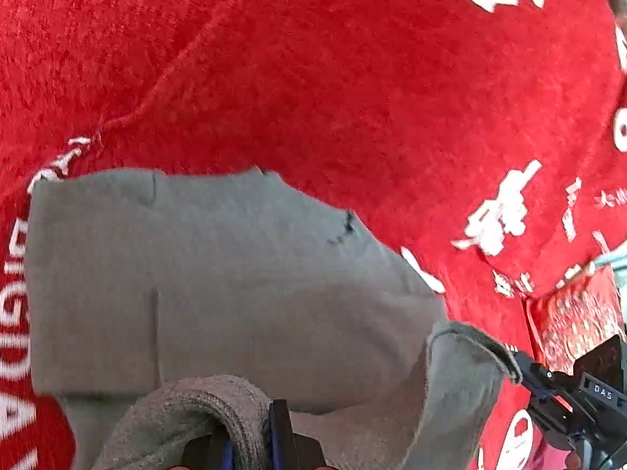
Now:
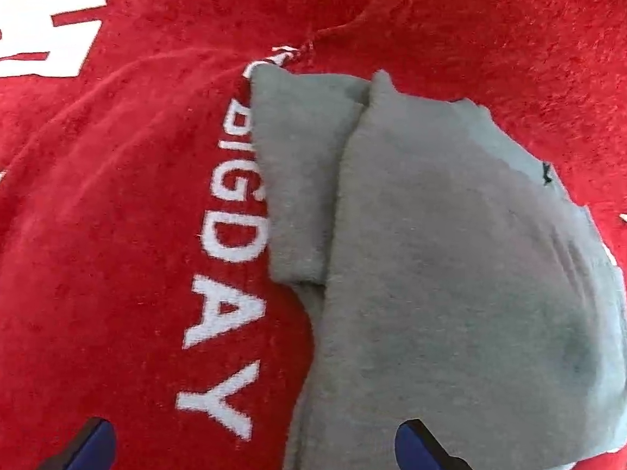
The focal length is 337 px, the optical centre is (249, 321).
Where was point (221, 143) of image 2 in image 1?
[5, 266]
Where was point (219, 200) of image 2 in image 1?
[1, 323]
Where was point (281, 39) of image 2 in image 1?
[76, 130]
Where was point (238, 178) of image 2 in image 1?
[15, 301]
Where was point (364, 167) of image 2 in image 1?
[113, 280]
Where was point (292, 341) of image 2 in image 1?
[58, 434]
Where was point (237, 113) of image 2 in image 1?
[20, 232]
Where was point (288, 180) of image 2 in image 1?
[45, 307]
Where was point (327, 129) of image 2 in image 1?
[87, 244]
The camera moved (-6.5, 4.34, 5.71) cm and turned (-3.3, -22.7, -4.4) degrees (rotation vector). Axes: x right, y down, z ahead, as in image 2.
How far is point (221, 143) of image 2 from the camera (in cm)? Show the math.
Same point in image 1: (5, 266)
Lens distortion: too large to triangulate
Estimated depth ≈ 17.4 cm
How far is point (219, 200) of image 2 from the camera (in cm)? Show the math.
Same point in image 1: (1, 323)
Lens distortion: too large to triangulate
Estimated depth ≈ 16.6 cm
